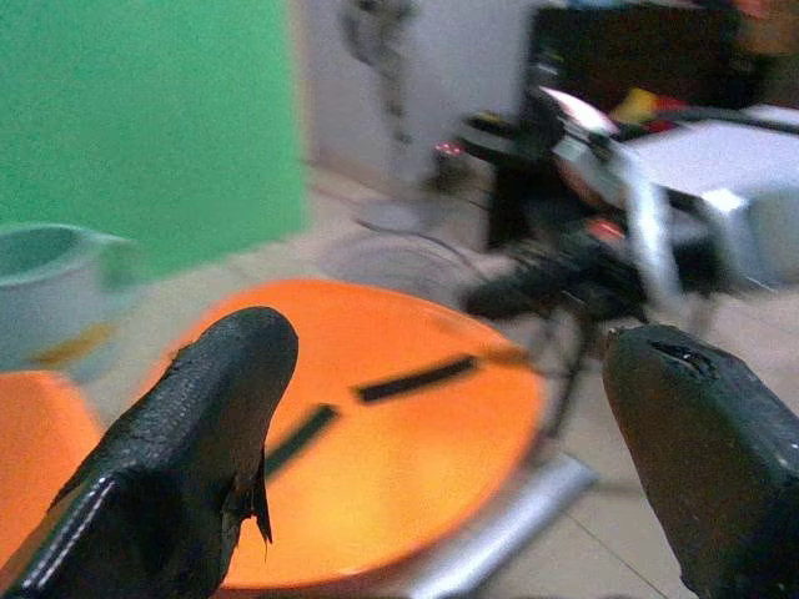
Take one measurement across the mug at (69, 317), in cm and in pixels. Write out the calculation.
True size: about 9.8 cm
Edges: (69, 226), (69, 376)
Size in the image = 376 - 226 = 150 px
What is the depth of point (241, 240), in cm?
47.0
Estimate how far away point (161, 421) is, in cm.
6.3
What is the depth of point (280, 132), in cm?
45.0
